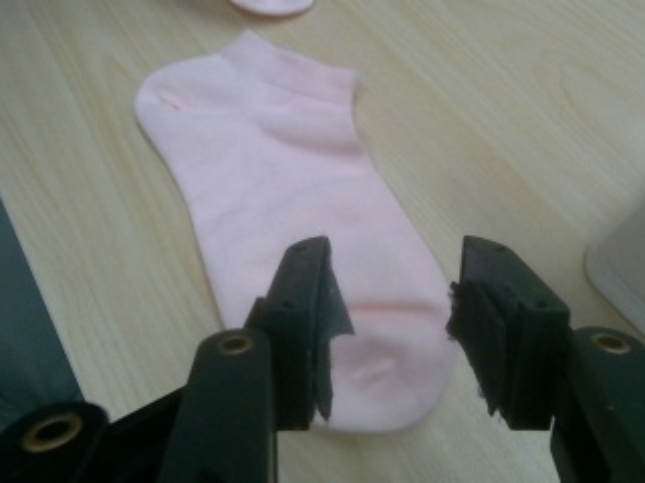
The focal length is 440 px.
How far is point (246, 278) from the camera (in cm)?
17.0
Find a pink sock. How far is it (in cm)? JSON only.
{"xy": [242, 109], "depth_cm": 20.7}
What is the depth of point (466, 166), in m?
0.195
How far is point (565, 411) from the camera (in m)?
0.068
